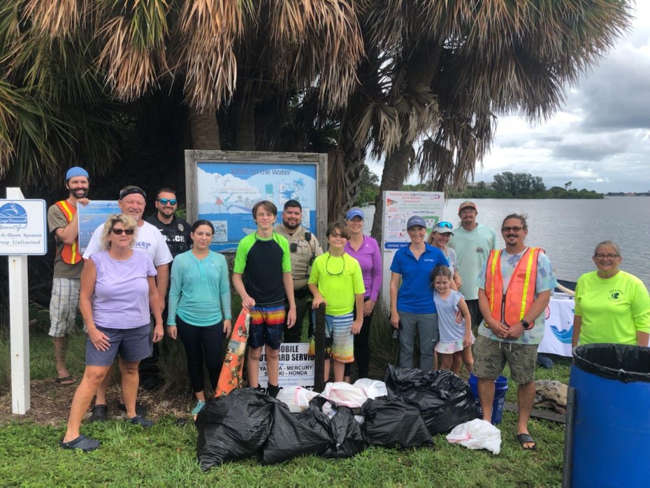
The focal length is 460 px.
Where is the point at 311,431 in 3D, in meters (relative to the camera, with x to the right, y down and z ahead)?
(-0.10, 1.33, 3.30)

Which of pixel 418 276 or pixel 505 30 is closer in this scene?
pixel 418 276

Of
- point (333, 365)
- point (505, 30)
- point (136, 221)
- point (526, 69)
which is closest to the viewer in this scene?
point (136, 221)

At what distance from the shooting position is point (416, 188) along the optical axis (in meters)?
8.93

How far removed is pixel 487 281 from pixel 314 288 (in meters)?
1.44

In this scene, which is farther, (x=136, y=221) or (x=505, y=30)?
(x=505, y=30)

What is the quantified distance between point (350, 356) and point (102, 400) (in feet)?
6.93

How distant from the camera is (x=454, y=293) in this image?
171 inches

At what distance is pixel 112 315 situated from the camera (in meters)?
3.35

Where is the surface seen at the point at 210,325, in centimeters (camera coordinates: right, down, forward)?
(-91, 64, 370)

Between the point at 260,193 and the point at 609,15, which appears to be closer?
the point at 260,193

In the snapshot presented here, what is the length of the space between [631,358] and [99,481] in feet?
11.4

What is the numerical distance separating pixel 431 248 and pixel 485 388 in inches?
50.8

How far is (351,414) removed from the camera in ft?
11.7

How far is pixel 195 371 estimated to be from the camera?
12.5 ft

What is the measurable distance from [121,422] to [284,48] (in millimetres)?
4124

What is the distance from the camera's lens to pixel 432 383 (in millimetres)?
3883

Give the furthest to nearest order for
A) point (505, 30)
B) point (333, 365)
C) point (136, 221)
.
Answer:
point (505, 30) → point (333, 365) → point (136, 221)

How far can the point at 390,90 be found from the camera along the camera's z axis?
704 centimetres

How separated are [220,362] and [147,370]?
101cm

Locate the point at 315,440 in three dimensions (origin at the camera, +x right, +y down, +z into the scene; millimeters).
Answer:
(-67, 1389, 3281)

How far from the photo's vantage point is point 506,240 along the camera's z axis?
3559mm

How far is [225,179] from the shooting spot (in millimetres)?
4988
